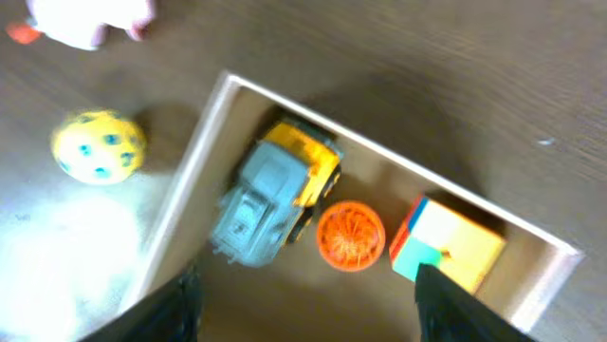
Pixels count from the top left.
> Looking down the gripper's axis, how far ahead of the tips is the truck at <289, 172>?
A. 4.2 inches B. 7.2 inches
A.
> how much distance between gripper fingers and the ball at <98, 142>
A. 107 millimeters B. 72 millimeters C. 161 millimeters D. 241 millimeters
D.
